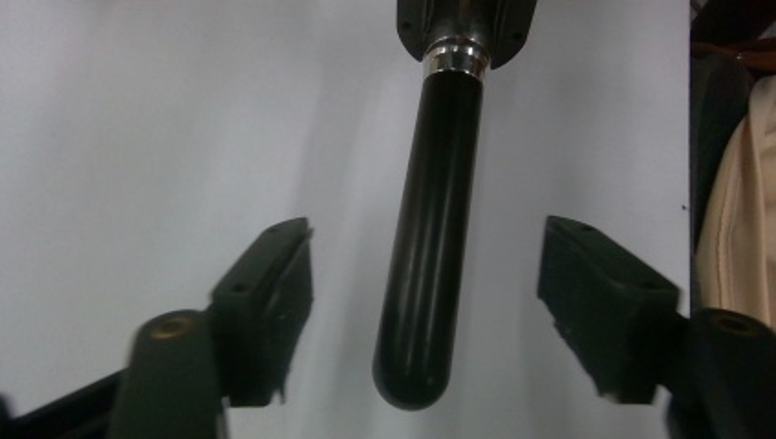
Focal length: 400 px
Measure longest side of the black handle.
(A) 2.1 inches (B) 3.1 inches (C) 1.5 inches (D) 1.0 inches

B

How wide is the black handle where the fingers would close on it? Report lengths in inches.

0.6 inches.

